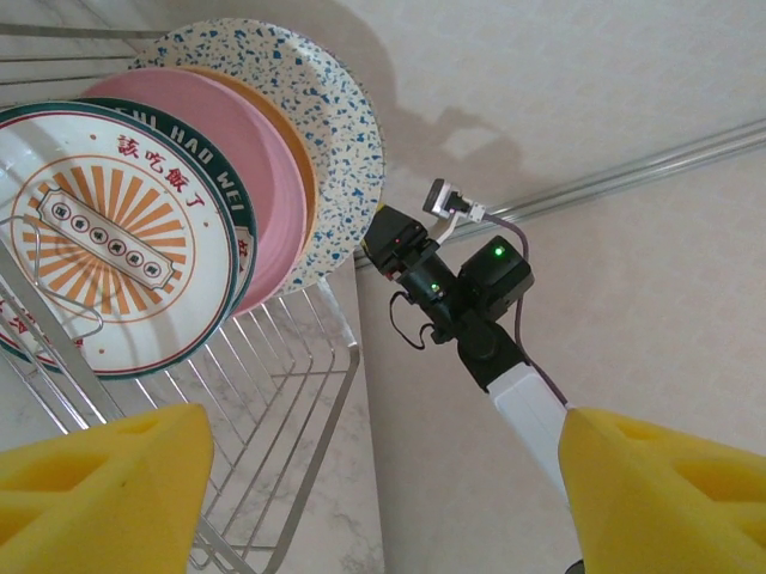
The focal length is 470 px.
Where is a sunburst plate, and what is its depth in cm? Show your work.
Position in the image: (114, 233)
Endpoints: (31, 104), (200, 343)
Size in pixels = sqrt((200 - 31)^2 + (343 - 104)^2) = 293 px
Real size ≈ 17.2 cm
Distance from the camera = focal length * real size / size in pixels = 470 * 17.2 / 293 = 27.6 cm
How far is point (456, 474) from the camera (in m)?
0.80
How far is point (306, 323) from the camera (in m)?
0.72
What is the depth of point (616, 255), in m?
0.82
